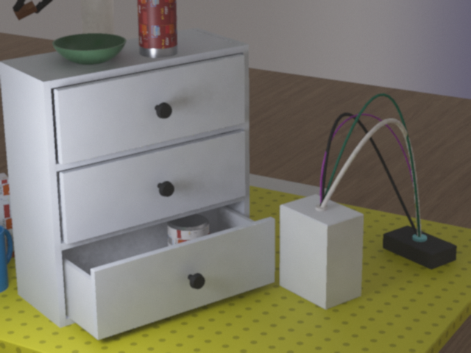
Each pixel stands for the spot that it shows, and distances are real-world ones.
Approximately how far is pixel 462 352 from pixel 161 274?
2.08 metres

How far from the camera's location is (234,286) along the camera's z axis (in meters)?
2.03

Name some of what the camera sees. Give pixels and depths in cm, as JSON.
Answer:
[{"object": "block", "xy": [26, 10], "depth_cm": 289.6}]

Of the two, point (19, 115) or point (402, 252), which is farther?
point (402, 252)

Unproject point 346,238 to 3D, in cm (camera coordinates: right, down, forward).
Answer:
(19.0, 10.6, 199.1)

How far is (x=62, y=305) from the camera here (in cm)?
194.7

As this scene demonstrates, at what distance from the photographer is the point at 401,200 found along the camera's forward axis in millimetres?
2235

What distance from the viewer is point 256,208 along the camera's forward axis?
245.2 cm

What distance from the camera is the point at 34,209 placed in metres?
1.94

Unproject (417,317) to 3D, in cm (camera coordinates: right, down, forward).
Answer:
(31.0, 24.0, 198.0)

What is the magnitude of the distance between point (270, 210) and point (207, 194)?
412 mm

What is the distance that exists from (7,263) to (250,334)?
1.647 ft

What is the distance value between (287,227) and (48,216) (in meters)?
0.42

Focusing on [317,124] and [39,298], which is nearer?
[39,298]

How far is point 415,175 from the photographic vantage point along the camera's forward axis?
2.17 metres

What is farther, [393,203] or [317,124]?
[317,124]

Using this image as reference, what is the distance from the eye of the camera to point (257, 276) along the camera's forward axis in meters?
2.06

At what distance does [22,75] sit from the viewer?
1.86m
